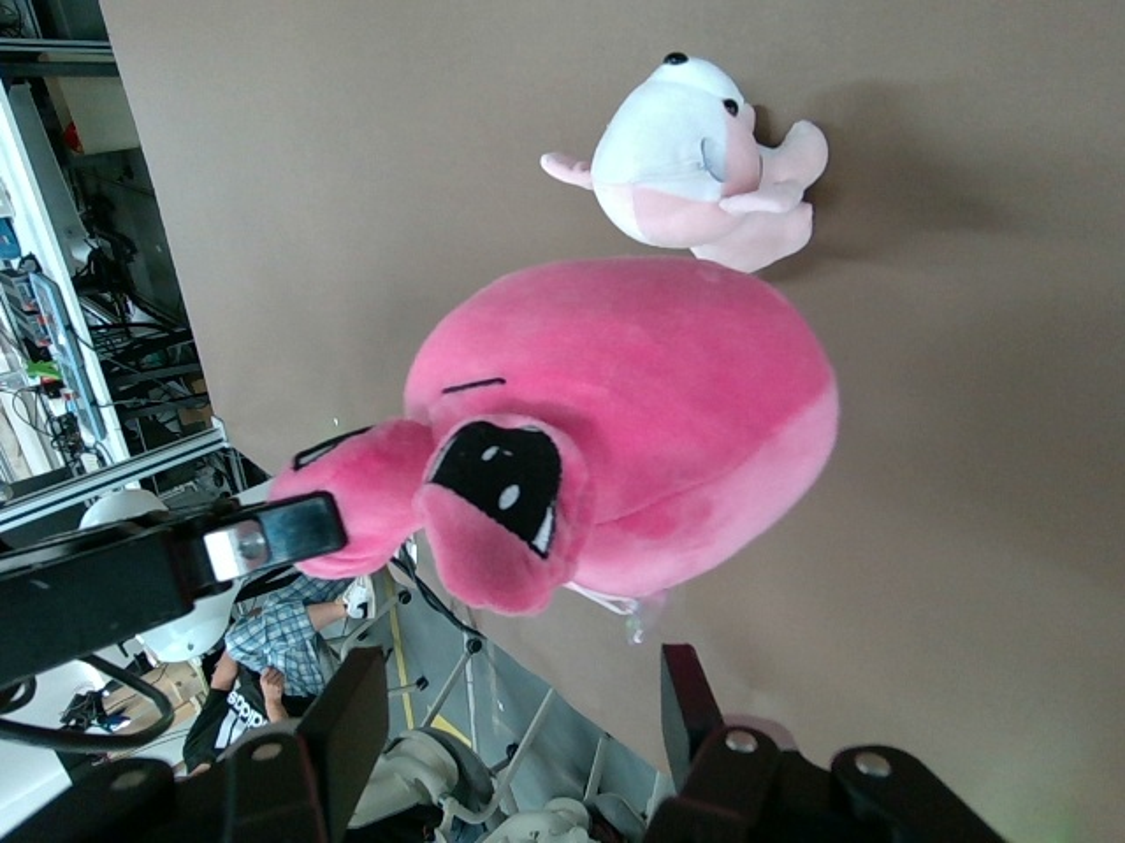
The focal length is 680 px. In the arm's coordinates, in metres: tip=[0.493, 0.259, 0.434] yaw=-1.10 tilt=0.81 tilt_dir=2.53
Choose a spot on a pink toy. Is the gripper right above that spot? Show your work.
Pink toy: at (619, 417)
Spot straight below the gripper: (687, 538)
Error right in the image: about -0.020 m
Error up in the image: about 0.040 m
Image right, in the arm's axes = (cos(yaw), sin(yaw)) = (cos(-1.10), sin(-1.10)) = (0.454, -0.891)
Image up, in the arm's axes = (-sin(yaw), cos(yaw)) = (0.891, 0.454)
Move = error right * image right + error up * image up = -0.020 * (0.454, -0.891) + 0.040 * (0.891, 0.454) = (0.027, 0.036) m
Goal = tip + move = (0.493, 0.259) + (0.027, 0.036) = (0.520, 0.295) m
Distance to move = sqrt(0.027^2 + 0.036^2) = 0.045 m
Lined up (within 0.02 m)? 0.045 >= 0.02, so no
